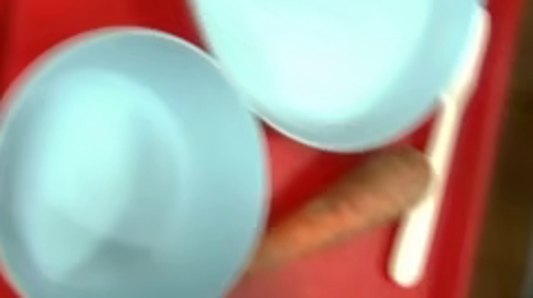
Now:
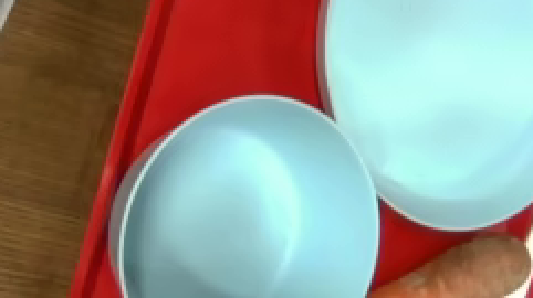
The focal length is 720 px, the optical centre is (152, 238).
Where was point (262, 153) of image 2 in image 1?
[135, 92]
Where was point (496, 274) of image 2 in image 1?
[398, 189]
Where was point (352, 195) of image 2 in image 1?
[234, 126]
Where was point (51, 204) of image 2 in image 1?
out of view
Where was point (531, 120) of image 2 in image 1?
[419, 28]
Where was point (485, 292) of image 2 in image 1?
[389, 208]
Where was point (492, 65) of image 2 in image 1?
out of view
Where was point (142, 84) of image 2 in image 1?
out of view
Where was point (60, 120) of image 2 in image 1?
out of view
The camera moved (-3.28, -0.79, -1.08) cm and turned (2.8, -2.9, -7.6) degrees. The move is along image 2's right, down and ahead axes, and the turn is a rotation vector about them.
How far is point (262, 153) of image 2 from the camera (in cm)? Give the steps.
Same point in image 1: (135, 92)
Lens distortion: small
Without the rotation = (135, 92) rotated by (-2.8, 2.9, 7.6) degrees = (188, 130)
Disparity in x = 188 - 262 = -74 px
Pixels from centre = 188 - 152 = 36 px
Depth = (focal length · move right - pixels from centre · move ahead) / disparity = (720 · (-3.28) - 36 · (-1.08)) / (-74) = (-2361.6 - (-38.88)) / (-74) = -2322.72 / (-74) = 31.4 cm
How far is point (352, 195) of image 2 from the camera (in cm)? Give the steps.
Same point in image 1: (234, 126)
Lens distortion: small
Without the rotation = (234, 126) rotated by (-2.8, 2.9, 7.6) degrees = (282, 175)
Disparity in x = 282 - 352 = -70 px
Pixels from centre = 282 - 152 = 130 px
Depth = (focal length · move right - pixels from centre · move ahead) / disparity = (720 · (-3.28) - 130 · (-1.08)) / (-70) = (-2361.6 - (-140.4)) / (-70) = -2221.2 / (-70) = 31.7 cm
